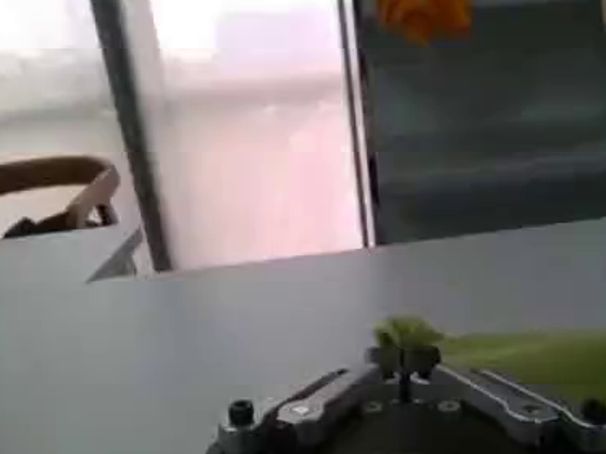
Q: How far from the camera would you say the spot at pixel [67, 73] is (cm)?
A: 170.2cm
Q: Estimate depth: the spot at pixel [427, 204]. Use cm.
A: 147.1cm
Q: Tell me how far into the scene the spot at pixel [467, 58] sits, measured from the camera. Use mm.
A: 1372mm
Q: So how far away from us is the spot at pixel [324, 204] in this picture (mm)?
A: 1735mm
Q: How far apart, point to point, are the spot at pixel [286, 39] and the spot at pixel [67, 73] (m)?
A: 0.679m
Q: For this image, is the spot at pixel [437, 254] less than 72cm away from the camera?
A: yep
